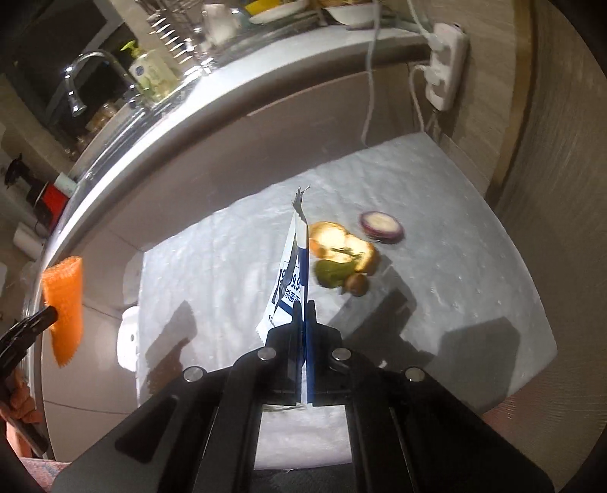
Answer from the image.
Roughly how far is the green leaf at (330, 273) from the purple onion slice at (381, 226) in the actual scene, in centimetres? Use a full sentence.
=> The purple onion slice at (381, 226) lies at a distance from the green leaf at (330, 273) of about 7.8 centimetres.
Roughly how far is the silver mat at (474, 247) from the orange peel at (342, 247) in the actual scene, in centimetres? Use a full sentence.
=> The orange peel at (342, 247) lies at a distance from the silver mat at (474, 247) of about 15.8 centimetres.
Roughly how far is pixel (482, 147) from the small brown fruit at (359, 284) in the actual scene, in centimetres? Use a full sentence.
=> The small brown fruit at (359, 284) lies at a distance from pixel (482, 147) of about 31.7 centimetres.
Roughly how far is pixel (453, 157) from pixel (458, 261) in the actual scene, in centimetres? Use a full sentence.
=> Pixel (458, 261) lies at a distance from pixel (453, 157) of about 29.8 centimetres.
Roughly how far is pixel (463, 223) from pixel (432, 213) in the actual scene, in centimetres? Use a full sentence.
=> Pixel (432, 213) lies at a distance from pixel (463, 223) of about 4.2 centimetres.
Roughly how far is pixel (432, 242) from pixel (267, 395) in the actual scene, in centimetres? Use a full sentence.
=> Pixel (267, 395) lies at a distance from pixel (432, 242) of about 23.7 centimetres.
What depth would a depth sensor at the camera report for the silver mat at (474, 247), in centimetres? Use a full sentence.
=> The photo places the silver mat at (474, 247) at a depth of 21.3 centimetres.
